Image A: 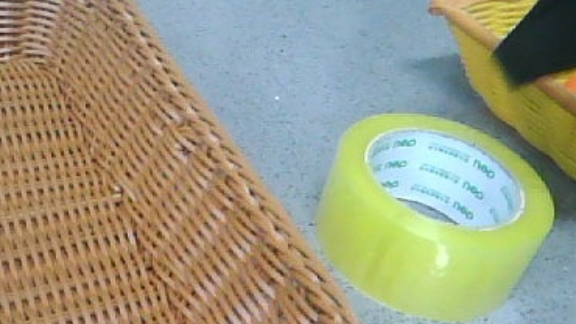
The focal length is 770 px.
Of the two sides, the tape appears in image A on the right.
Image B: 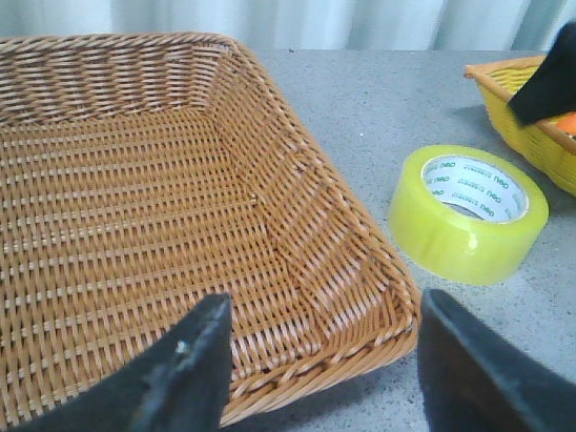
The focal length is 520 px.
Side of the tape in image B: right.
